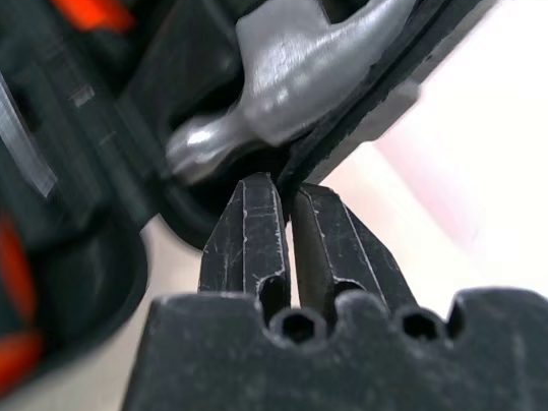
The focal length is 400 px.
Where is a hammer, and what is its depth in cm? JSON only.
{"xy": [319, 69], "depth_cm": 9.1}
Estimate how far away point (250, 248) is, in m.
0.07
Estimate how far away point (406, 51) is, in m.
0.09
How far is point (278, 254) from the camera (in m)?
0.07
